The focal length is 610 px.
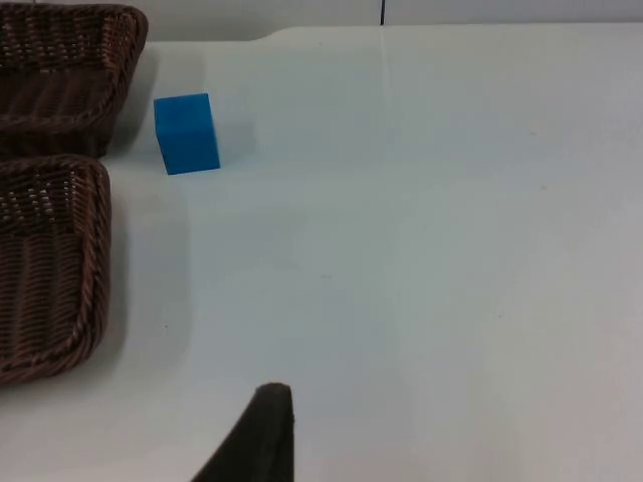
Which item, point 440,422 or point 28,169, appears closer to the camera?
point 440,422

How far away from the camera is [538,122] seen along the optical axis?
0.606 meters

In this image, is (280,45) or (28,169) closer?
(28,169)

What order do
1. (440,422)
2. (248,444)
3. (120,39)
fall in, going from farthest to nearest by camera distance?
(120,39) > (440,422) > (248,444)

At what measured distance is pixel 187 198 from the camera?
0.543 meters

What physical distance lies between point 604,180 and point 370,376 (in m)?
0.294

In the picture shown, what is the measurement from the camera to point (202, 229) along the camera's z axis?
520mm

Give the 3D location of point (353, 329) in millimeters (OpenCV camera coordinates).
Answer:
(24, 53, 452)

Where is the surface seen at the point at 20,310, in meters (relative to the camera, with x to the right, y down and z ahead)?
(-0.220, 0.039, 0.454)

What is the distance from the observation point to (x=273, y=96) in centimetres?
63.7

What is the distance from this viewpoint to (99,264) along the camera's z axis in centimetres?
41.9

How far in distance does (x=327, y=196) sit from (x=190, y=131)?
0.429 ft

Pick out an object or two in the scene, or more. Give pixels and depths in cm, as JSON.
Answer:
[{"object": "blue cube", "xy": [188, 134], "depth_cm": 53.0}]

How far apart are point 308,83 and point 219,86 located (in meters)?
0.094

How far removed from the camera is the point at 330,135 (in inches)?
23.51

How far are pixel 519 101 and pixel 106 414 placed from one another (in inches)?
19.06

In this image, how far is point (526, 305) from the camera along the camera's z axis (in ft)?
1.524

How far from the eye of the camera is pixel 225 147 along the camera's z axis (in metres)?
0.587
